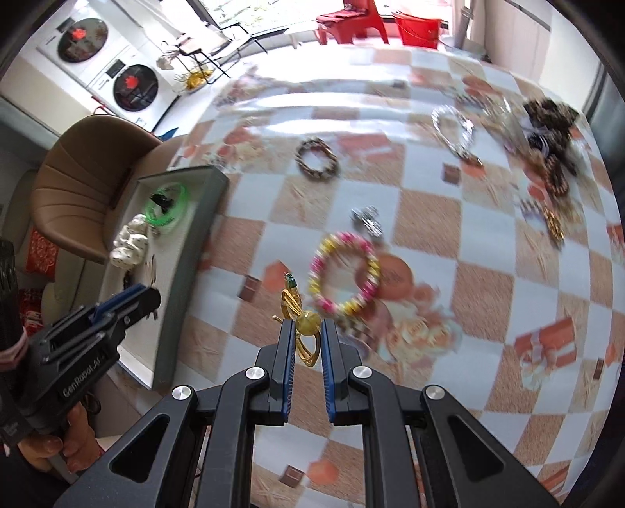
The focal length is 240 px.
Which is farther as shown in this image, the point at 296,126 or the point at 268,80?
the point at 268,80

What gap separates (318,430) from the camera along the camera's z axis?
0.19 m

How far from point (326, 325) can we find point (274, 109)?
0.35 m

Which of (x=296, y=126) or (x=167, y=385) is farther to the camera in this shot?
(x=296, y=126)

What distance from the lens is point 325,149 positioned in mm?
263

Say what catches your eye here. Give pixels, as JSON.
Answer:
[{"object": "yellow hair tie", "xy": [300, 324]}]

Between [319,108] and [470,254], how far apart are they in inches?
10.72

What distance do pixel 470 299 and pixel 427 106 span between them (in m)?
0.25

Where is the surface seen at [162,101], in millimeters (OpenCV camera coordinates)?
(-1399, -1606, 1608)

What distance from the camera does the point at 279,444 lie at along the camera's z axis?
0.624ft

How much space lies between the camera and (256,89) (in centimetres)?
35.2

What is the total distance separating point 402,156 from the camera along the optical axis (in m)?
0.23

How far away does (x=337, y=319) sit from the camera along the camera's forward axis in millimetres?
210

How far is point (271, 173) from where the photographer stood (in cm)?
28.1

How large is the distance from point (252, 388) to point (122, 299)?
0.16 meters

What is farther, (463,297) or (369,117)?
(369,117)

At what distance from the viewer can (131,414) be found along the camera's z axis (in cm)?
25.3

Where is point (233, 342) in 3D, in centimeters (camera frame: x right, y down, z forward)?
(-7.6, 7.9, 23.6)
